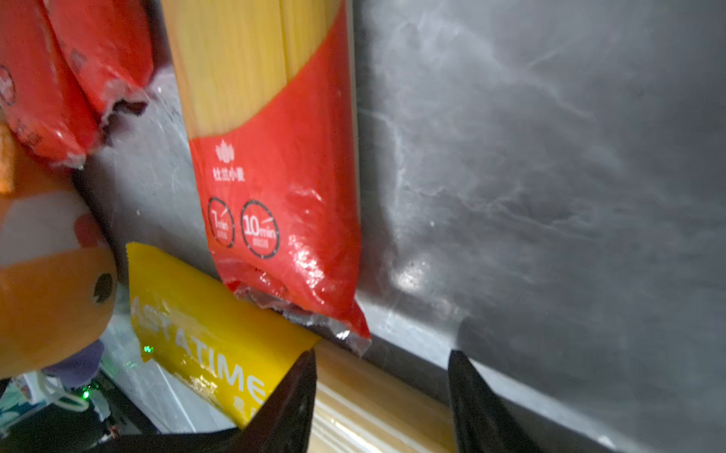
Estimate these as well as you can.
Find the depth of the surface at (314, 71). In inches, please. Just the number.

2.9

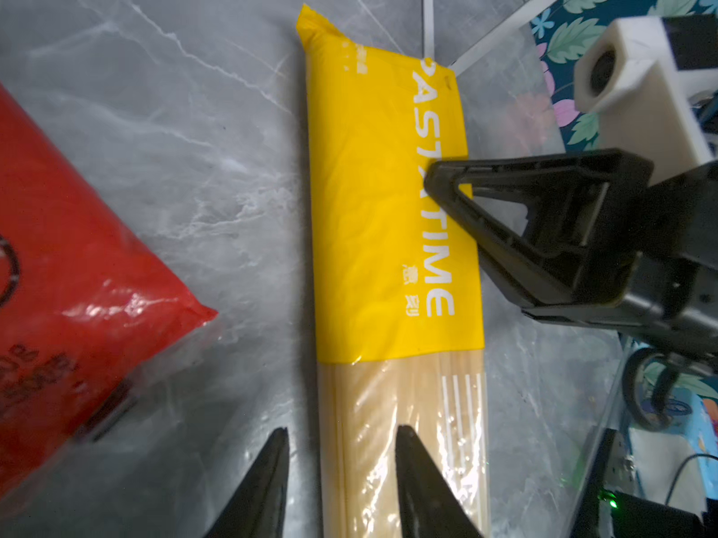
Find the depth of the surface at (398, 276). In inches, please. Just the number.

5.3

